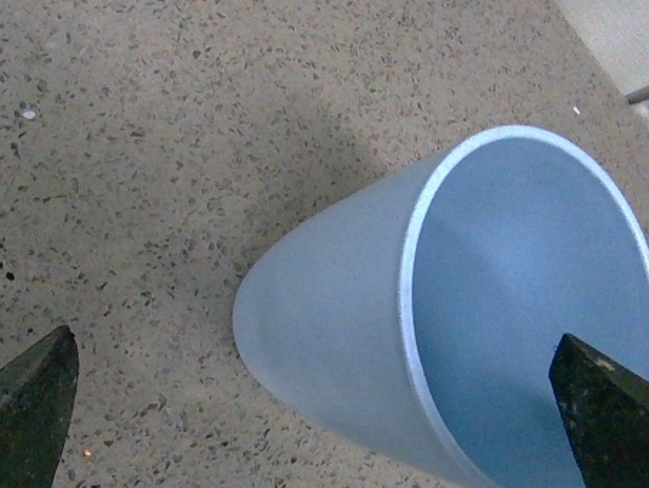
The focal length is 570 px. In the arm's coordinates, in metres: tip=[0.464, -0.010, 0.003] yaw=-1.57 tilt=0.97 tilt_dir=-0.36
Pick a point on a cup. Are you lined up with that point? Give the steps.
Cup: pixel (405, 318)
Spot straight below the gripper: (150, 396)
Offset right in the picture ≈ 0.008 m
Offset up in the picture ≈ 0.004 m
Picture right, in the arm's axes = (cos(yaw), sin(yaw)) = (cos(-1.57), sin(-1.57)) = (0.001, -1.000)
Picture up, in the arm's axes = (-sin(yaw), cos(yaw)) = (1.000, 0.001)
Move = offset right × picture right + offset up × picture up = 0.008 × (0.001, -1.000) + 0.004 × (1.000, 0.001) = (0.004, -0.008) m
Goal = tip + move = (0.464, -0.010) + (0.004, -0.008) = (0.468, -0.018) m
Length of the move = √(0.004² + (-0.008)²) = 0.009 m
Lined up (within 0.02 m)? 0.009 < 0.02, so yes
